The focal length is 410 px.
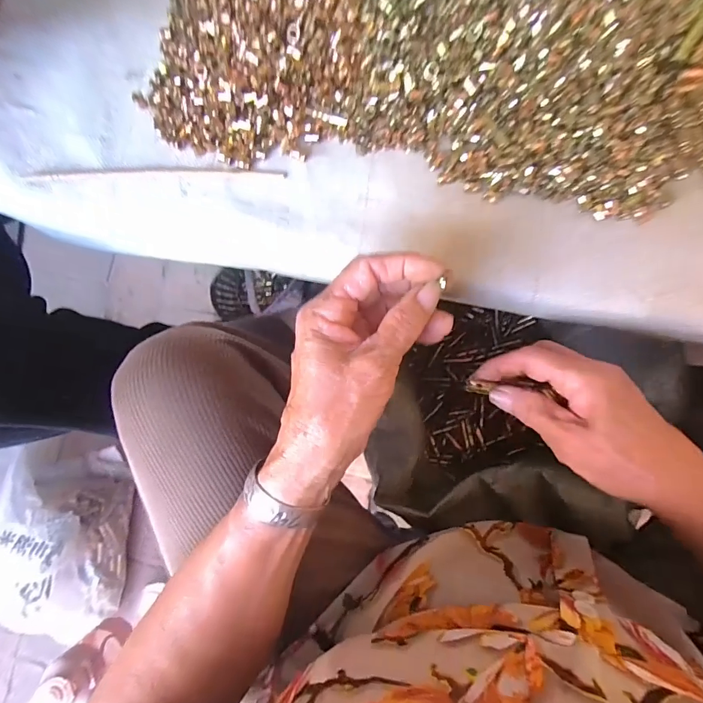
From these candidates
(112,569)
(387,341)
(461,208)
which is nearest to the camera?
(387,341)

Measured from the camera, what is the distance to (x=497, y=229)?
306 mm

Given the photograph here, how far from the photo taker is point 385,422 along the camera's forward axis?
1.324 ft

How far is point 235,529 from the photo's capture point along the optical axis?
237 millimetres

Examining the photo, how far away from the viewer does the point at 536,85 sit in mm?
299

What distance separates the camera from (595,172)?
28.8cm

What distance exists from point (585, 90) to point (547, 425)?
9.43 inches

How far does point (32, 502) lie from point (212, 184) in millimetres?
655

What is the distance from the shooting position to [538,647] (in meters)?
0.177

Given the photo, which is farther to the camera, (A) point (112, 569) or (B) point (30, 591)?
(A) point (112, 569)

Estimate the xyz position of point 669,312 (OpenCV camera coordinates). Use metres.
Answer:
(0.218, -0.027, 0.280)

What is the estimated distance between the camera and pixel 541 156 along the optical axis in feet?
0.987

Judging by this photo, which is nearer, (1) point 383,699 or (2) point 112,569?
(1) point 383,699

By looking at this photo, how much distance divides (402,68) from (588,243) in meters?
0.186

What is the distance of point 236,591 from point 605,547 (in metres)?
0.309

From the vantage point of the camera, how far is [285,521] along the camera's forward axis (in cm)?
23.1

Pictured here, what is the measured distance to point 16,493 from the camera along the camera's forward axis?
654 millimetres

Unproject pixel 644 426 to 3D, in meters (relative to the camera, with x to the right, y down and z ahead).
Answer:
(0.175, 0.045, 0.244)

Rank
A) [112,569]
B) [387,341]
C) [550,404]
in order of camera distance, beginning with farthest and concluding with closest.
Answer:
[112,569], [550,404], [387,341]

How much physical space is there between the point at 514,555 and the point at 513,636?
13.6cm

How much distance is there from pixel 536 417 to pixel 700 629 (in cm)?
17.9

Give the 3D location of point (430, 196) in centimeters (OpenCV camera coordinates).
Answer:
(6.0, -11.8, 31.1)

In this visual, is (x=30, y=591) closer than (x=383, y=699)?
No
